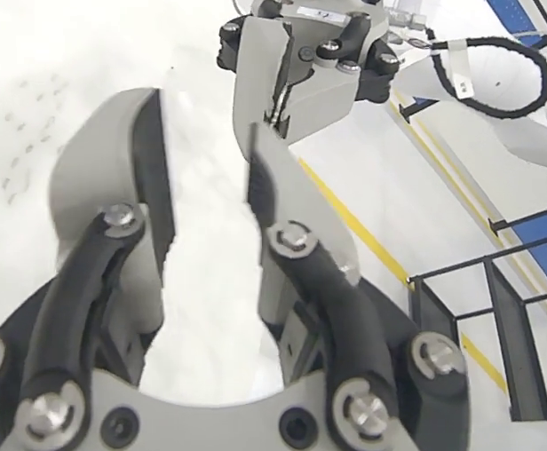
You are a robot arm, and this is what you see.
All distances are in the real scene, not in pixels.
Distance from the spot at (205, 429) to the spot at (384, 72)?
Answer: My estimate is 0.17 m.
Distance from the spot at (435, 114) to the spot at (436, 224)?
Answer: My estimate is 1.02 m.
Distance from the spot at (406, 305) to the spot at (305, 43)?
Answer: My estimate is 2.28 m.
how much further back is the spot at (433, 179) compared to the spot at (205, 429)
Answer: Roughly 3.47 m.
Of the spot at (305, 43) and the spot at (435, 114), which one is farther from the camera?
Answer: The spot at (435, 114), I'd say.
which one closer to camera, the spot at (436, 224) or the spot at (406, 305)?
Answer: The nearer one is the spot at (406, 305).
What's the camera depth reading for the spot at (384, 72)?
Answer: Somewhere near 0.19 m.
